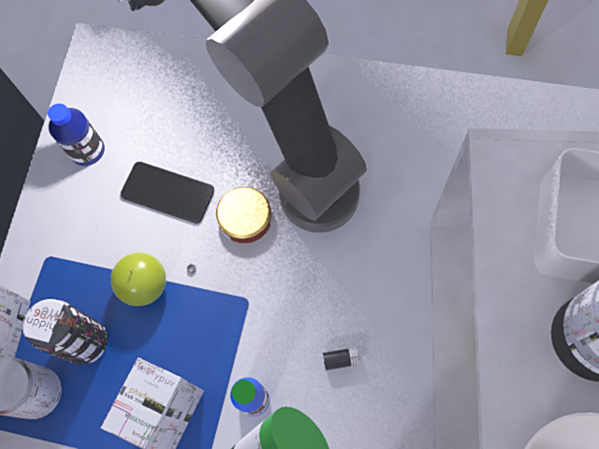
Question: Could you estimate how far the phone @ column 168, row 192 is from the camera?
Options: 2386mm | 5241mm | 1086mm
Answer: 1086mm

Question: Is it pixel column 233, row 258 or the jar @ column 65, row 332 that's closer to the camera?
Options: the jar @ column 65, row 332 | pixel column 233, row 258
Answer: the jar @ column 65, row 332

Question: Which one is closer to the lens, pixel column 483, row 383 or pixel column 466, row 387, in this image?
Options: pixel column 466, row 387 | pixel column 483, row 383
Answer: pixel column 483, row 383

